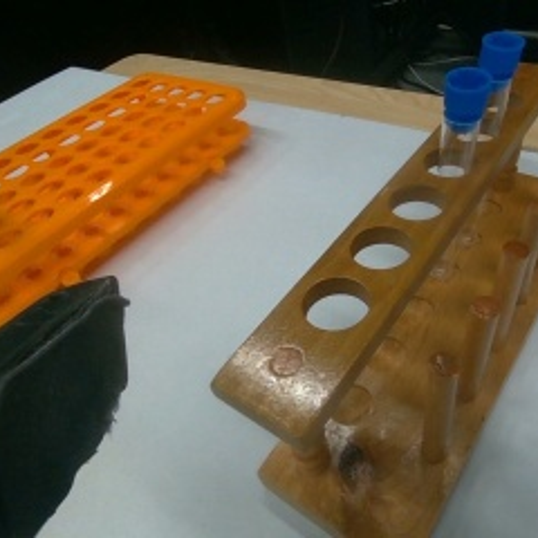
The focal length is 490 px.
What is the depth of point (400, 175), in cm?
20.5
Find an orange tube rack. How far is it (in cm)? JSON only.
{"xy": [48, 202], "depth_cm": 30.0}
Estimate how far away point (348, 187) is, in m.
0.35
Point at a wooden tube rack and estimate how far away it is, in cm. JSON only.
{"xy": [339, 476], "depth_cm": 18.9}
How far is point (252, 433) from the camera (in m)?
0.22
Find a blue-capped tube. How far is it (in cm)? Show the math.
Location: (467, 84)
Edge pixels: (455, 175), (469, 69)
Apparent size = sqrt((469 - 455)^2 + (175 - 69)^2) = 107 px
True size: about 4.1 cm
Distance from the camera = focal length * true size / apparent size = 490 * 4.1 / 107 = 18.8 cm
